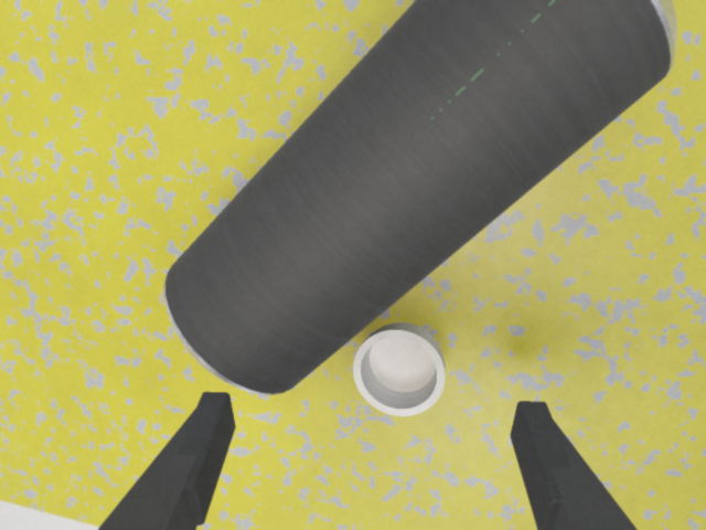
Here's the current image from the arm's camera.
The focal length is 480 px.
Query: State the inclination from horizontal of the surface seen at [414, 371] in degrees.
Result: 0
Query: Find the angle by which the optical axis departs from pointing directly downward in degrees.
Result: 18
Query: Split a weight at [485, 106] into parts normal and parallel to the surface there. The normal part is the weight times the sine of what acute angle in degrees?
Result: 78
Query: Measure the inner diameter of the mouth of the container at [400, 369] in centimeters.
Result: 2.5
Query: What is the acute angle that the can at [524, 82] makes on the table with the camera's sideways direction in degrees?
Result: 44
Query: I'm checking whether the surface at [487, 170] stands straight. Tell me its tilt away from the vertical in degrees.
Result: 56
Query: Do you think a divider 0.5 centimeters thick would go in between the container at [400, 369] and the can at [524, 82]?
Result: yes
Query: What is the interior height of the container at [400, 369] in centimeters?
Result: 1.0
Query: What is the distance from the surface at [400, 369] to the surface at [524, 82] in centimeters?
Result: 10.3
